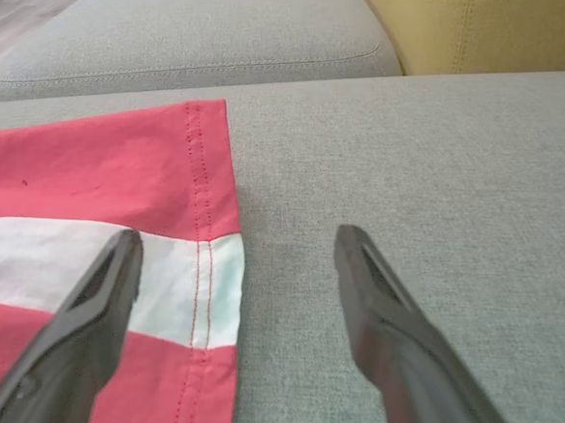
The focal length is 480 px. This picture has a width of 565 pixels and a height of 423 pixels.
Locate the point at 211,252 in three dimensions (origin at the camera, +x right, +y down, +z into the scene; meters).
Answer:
(-0.028, 0.016, 0.184)

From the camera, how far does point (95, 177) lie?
0.198 meters

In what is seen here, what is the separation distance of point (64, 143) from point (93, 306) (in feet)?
0.479

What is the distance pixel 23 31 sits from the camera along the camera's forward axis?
205.9 cm

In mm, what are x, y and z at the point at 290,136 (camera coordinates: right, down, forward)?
(4, -47, 302)

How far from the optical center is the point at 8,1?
2.654m

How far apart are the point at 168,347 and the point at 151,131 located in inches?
3.67

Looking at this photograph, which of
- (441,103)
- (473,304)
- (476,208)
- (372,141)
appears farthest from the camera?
(441,103)

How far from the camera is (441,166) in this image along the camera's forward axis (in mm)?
270

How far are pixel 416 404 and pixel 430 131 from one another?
10.05 inches

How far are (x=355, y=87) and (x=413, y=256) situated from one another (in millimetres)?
211

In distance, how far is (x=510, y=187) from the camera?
9.98 inches

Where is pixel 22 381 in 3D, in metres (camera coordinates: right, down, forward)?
(-0.038, 0.025, 0.066)

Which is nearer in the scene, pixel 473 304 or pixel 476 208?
pixel 473 304

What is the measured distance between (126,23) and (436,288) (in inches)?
23.21

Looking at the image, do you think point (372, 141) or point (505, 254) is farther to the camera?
point (372, 141)

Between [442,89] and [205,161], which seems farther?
[442,89]

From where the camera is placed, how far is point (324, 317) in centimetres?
18.9

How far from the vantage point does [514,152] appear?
0.282 m

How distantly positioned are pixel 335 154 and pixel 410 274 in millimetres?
100

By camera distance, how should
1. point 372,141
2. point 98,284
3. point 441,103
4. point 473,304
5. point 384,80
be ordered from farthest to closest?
point 384,80 > point 441,103 > point 372,141 > point 473,304 > point 98,284

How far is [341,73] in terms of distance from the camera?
57.8cm

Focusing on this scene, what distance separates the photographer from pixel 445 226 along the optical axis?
228 mm
